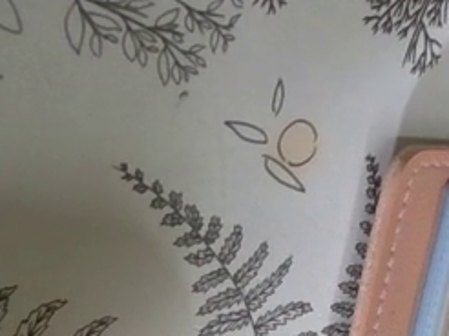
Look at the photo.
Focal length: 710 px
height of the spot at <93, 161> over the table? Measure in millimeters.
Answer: 0
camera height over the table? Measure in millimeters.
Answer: 81
